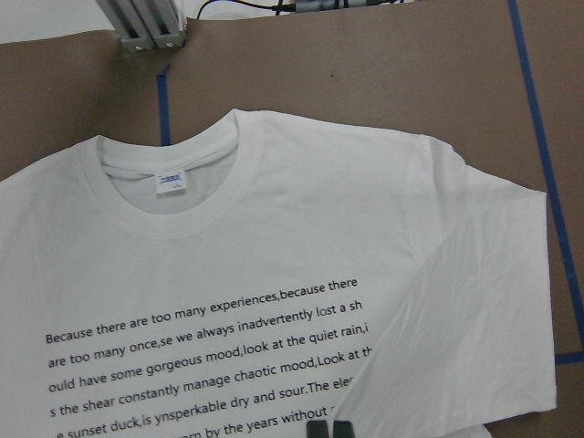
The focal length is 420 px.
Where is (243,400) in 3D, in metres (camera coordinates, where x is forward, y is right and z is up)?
(0.403, -0.048, -0.174)

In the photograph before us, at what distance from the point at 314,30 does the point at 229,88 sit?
0.381 feet

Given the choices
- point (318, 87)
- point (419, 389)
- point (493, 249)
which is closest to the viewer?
point (419, 389)

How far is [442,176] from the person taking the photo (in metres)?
0.445

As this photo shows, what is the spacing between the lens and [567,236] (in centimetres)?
43.5

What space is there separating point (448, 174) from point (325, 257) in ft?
0.517

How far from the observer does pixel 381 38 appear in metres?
0.471

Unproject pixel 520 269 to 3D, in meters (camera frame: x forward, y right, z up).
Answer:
(0.418, 0.226, -0.052)

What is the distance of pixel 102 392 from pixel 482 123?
0.473 metres

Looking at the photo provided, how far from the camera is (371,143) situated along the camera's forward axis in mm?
450

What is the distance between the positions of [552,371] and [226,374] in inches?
12.38

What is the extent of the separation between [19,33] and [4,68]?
8.3 centimetres

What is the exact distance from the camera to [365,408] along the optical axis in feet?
1.255

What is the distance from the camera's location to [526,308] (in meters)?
0.411

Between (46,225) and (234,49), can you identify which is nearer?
(46,225)

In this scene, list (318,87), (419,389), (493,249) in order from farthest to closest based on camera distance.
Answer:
(318,87) → (493,249) → (419,389)

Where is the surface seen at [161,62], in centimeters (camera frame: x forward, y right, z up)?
(46.4, -14.4, 17.1)

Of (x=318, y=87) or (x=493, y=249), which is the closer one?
(x=493, y=249)

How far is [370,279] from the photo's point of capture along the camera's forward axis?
425mm

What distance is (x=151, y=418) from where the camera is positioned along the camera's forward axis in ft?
1.308

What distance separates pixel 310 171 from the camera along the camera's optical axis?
44.5 centimetres

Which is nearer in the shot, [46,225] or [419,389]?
[419,389]

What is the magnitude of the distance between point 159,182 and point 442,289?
0.305 m
